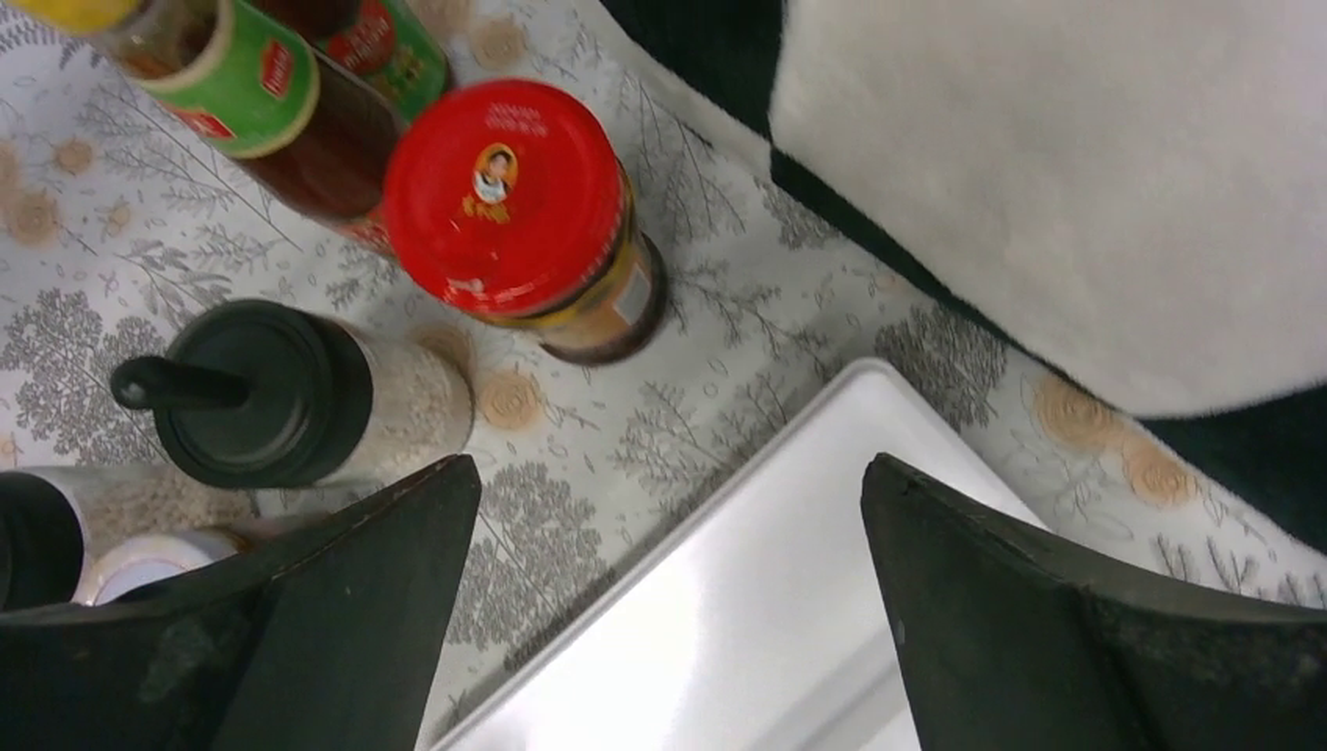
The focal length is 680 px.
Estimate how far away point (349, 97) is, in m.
0.21
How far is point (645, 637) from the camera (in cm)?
29.5
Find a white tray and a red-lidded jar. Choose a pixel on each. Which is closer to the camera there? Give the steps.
White tray: at (730, 653), depth ≈ 29.1 cm
Red-lidded jar: at (523, 246), depth ≈ 17.6 cm
Depths: 17.6 < 29.1
Closer to the camera: red-lidded jar
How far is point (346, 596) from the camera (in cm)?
9.1
